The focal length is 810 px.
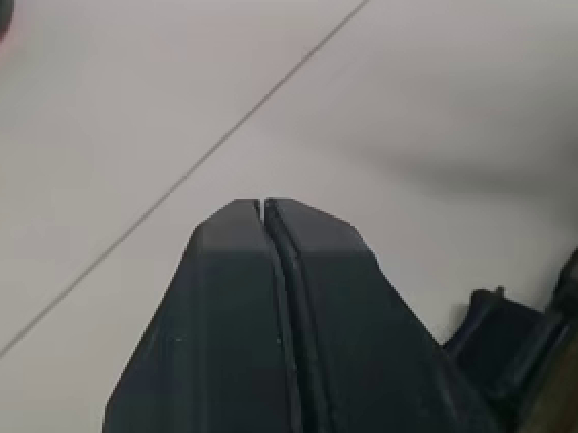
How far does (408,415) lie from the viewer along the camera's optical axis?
0.210 feet

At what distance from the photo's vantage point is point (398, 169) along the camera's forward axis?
0.295 m

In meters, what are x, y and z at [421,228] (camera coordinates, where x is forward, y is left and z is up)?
(0.270, -0.042, -0.004)

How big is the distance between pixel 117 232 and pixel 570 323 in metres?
0.148

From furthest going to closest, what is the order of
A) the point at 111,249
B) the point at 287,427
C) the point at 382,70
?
the point at 382,70
the point at 111,249
the point at 287,427

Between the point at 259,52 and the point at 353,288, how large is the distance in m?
0.298

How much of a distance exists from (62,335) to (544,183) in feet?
0.541

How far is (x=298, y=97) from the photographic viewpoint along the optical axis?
1.097 feet

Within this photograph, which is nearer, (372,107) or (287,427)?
(287,427)

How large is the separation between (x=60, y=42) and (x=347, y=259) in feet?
1.111

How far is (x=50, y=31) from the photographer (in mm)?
390

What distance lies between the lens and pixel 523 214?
269 millimetres

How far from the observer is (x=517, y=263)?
25.4cm

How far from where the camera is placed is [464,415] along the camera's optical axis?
0.216ft

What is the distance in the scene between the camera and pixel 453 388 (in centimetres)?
6.8

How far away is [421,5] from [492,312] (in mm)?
194

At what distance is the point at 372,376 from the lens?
6.6cm

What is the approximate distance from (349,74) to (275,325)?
28.5cm

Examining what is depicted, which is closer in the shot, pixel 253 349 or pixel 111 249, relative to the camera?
pixel 253 349

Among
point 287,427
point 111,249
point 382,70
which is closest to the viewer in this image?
point 287,427

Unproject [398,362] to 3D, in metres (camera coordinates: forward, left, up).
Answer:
(0.068, -0.009, -0.012)

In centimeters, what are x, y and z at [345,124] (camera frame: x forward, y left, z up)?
(31.9, -2.1, 3.6)
